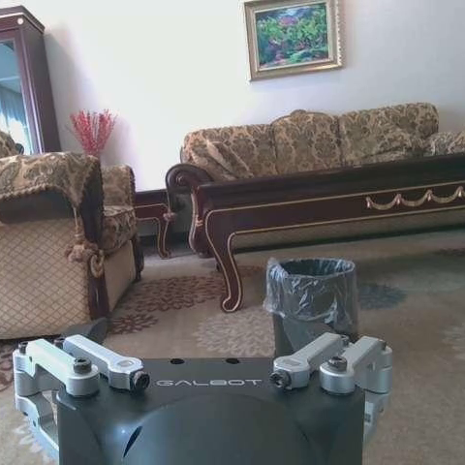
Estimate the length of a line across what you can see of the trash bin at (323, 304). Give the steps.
Actual size ≈ 22.4 cm
Edges: (265, 308), (356, 303)
Size in the image = sqrt((356 - 265)^2 + (308 - 303)^2) = 91 px
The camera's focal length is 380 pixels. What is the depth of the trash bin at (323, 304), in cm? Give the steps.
Distance = focal length * actual size / size in the image = 380 * 22.4 / 91 = 93.5 cm
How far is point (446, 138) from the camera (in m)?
2.730
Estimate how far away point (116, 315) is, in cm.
164.4
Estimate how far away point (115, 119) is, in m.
3.494
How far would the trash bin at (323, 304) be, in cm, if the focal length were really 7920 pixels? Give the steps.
Distance = focal length * actual size / size in the image = 7920 * 22.4 / 91 = 1949.5 cm
